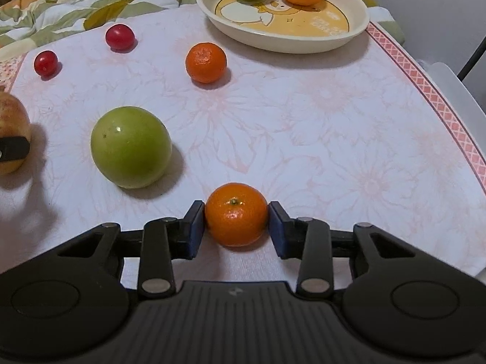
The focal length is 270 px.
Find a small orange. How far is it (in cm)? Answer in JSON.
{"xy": [205, 61], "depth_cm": 21.8}
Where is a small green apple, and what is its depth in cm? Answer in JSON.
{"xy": [131, 143], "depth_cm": 14.8}
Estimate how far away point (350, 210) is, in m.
0.17
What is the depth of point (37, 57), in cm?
24.1
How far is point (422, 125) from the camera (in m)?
0.21
